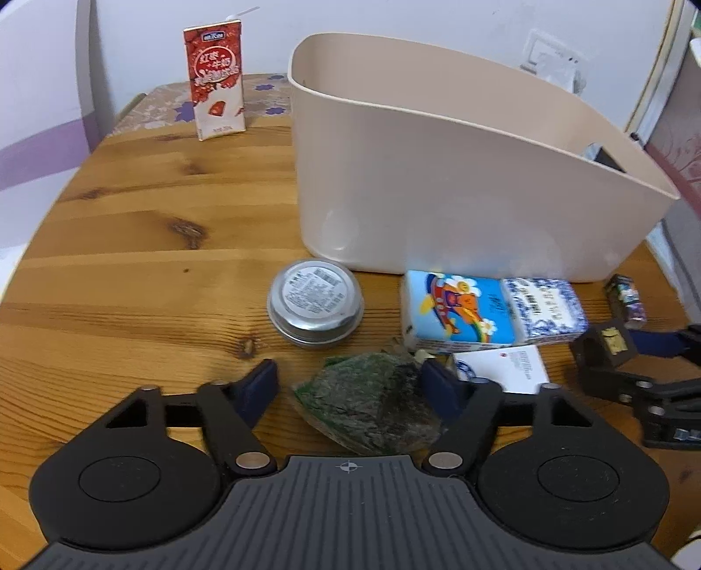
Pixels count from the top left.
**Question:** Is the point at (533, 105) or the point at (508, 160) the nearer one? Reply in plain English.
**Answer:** Going with the point at (508, 160).

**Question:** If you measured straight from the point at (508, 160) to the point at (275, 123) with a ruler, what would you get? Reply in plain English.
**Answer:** Roughly 28.8 cm in a straight line.

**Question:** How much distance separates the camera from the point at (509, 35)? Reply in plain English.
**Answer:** I'd estimate 40.1 cm.

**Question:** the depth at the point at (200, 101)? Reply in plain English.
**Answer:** The camera is 26.4 cm from the point at (200, 101).

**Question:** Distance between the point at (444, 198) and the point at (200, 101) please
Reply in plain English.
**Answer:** They're about 27.0 cm apart.

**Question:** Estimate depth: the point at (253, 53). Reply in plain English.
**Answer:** The camera is 42.0 cm from the point at (253, 53).

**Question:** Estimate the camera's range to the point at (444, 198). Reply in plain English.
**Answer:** Close to 14.4 cm.

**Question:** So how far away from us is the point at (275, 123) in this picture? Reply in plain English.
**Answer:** Close to 32.9 cm.

